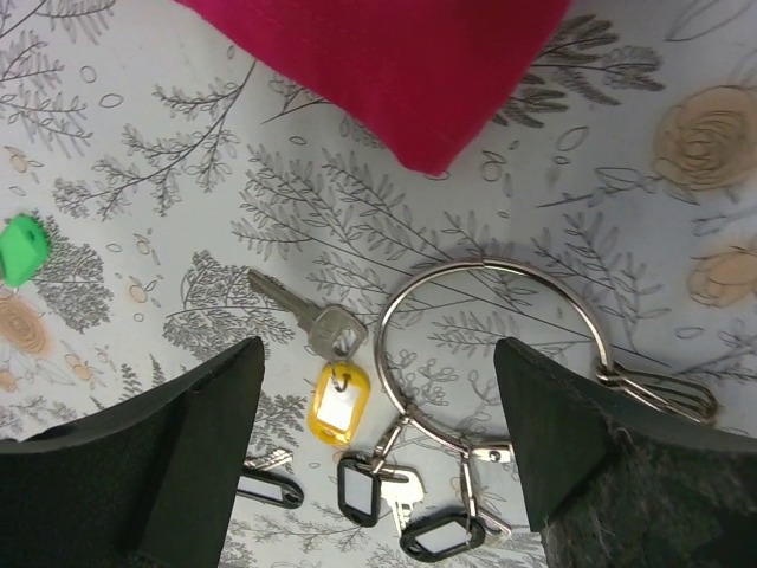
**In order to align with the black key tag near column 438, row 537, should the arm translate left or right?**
right

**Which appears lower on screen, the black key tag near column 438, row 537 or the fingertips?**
the black key tag near column 438, row 537

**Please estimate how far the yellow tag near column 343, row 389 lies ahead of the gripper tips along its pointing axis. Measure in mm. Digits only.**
10

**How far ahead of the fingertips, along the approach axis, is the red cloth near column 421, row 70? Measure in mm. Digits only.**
36

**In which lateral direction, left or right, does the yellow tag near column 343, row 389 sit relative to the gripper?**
left

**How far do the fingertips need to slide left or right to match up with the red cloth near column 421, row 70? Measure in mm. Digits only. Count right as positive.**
+10

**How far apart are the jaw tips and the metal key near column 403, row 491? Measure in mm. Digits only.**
97

